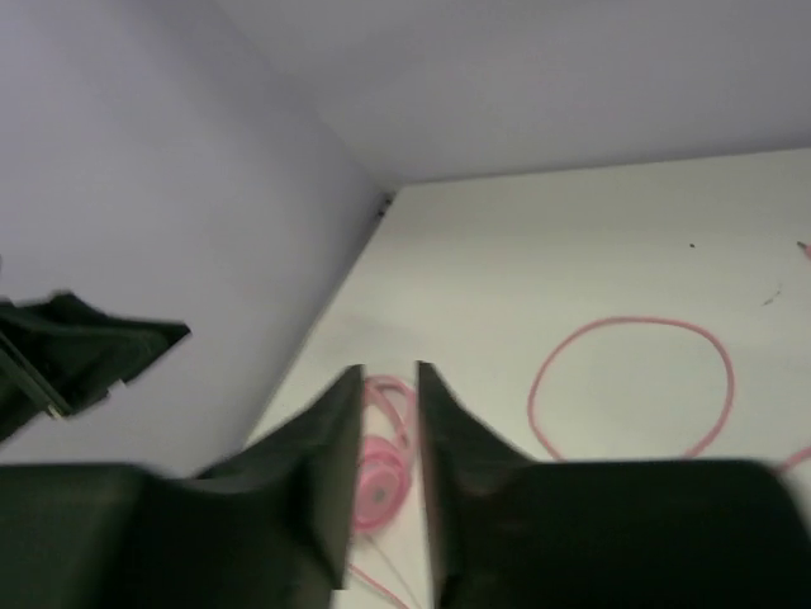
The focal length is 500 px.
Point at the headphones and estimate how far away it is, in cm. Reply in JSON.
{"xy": [387, 459], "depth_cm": 62.0}
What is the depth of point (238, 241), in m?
0.834
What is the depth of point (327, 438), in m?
0.088
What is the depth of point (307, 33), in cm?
74.0
